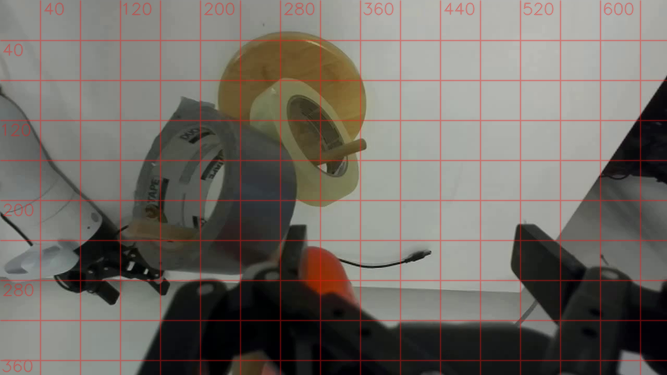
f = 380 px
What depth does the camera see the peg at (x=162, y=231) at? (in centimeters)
23.1 centimetres

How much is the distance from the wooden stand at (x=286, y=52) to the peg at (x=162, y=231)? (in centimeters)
22.5 centimetres

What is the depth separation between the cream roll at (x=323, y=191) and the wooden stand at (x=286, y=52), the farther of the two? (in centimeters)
7.1 centimetres

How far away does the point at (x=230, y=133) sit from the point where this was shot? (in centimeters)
21.6 centimetres

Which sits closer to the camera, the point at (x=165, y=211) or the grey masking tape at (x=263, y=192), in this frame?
The grey masking tape at (x=263, y=192)

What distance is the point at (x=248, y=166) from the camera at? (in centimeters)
21.3 centimetres

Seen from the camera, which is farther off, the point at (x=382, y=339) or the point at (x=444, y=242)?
The point at (x=444, y=242)

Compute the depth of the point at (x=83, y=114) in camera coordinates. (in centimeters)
44.0 centimetres

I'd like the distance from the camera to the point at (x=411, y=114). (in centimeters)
44.0 centimetres

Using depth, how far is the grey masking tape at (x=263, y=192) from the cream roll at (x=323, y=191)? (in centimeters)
9.2 centimetres

